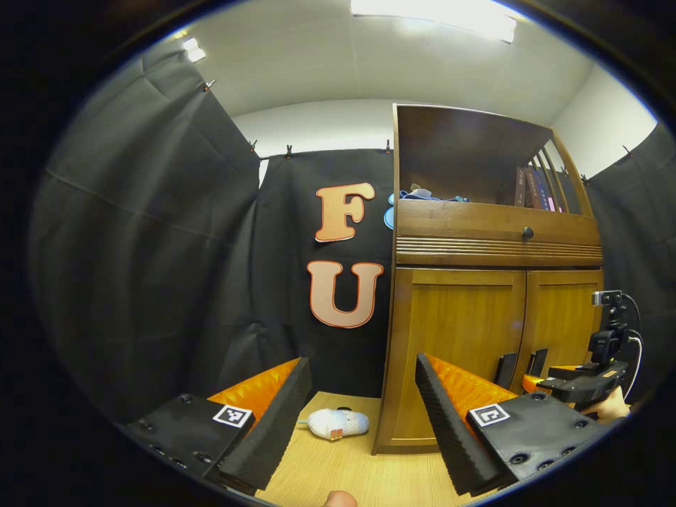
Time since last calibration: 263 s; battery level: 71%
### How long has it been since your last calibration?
263 seconds

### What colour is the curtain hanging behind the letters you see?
Black

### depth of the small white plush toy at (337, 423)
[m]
0.481

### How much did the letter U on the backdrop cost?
I can't tell the price of the letter from a photo.

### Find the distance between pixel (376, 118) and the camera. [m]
1.766

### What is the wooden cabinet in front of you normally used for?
Storing things

